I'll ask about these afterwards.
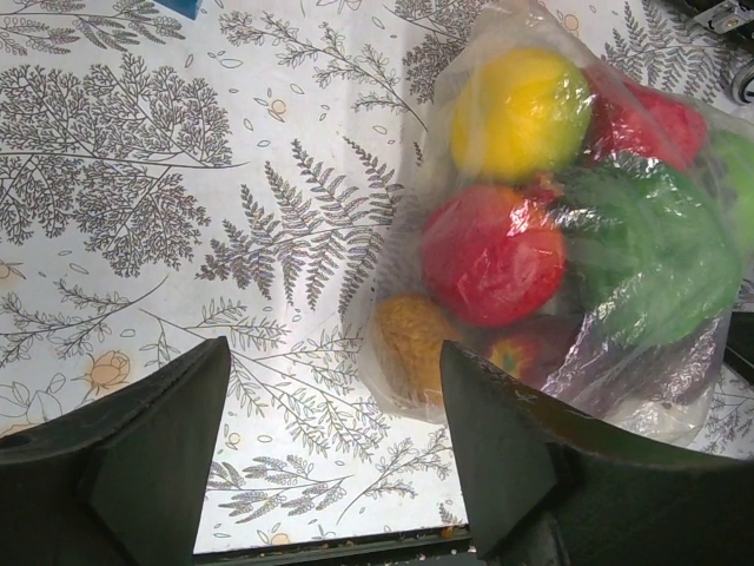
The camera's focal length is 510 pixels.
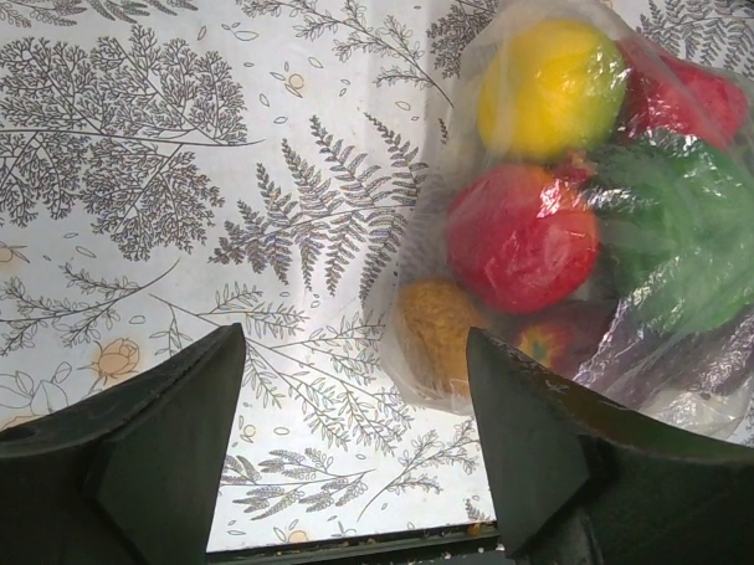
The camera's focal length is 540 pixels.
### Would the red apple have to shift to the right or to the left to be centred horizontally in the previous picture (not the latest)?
left

